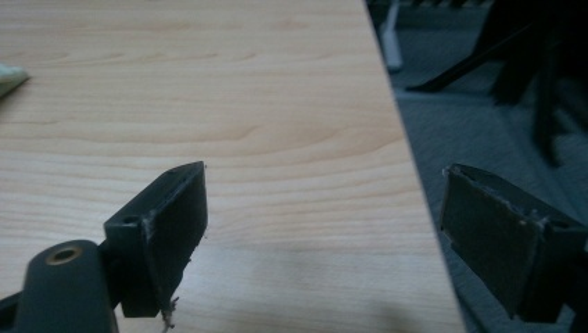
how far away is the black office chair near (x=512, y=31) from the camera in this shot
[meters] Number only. 1.047
